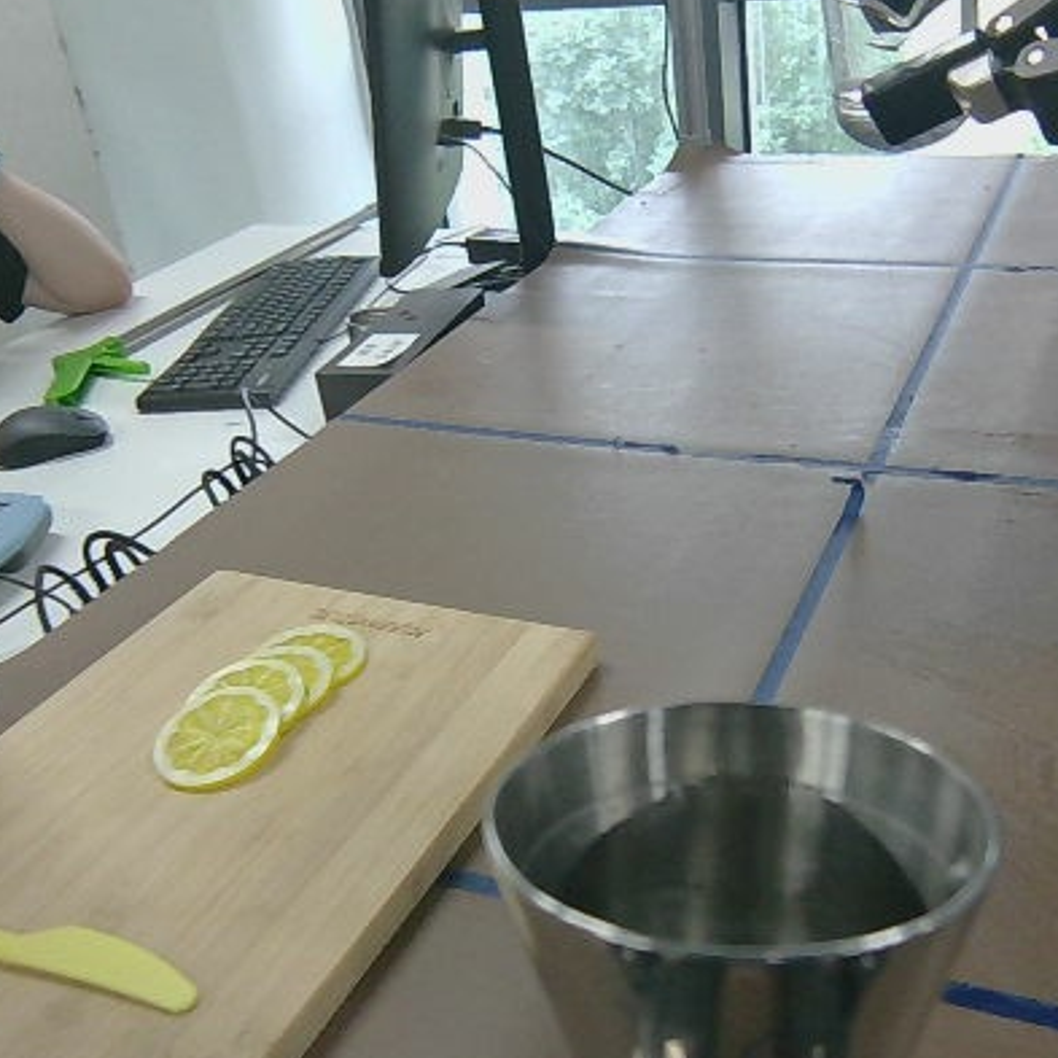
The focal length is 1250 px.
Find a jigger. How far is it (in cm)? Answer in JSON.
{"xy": [744, 884], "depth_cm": 17.4}
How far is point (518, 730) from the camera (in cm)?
57.1
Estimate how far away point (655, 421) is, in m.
0.913
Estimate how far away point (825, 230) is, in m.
1.303
